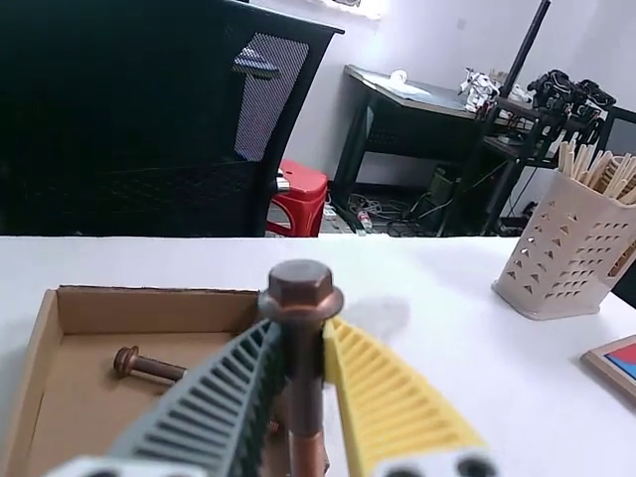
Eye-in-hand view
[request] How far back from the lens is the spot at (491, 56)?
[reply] 7.3 ft.
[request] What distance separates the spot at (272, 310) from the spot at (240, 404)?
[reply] 0.1 ft.
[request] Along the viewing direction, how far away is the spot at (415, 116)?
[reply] 6.9 ft.
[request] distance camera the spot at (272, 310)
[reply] 0.4 ft.
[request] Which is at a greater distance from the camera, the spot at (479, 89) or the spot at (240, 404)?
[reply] The spot at (479, 89).
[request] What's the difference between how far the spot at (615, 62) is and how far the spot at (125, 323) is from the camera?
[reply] 6.3 ft.
